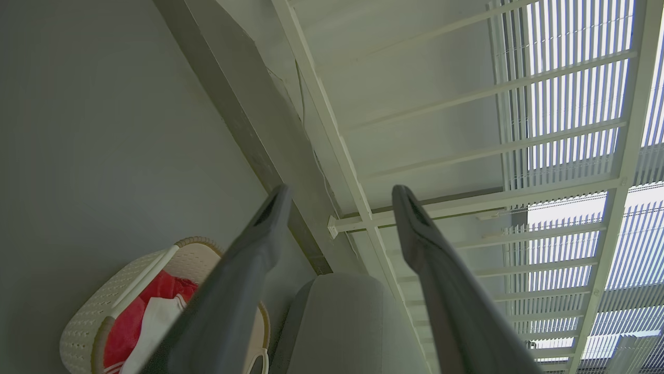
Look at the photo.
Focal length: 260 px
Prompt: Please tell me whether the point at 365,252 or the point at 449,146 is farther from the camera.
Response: point at 365,252

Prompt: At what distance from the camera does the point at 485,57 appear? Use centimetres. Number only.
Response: 77.7

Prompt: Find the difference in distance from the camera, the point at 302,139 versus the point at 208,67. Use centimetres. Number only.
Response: 36.4

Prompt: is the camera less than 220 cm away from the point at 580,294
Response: yes

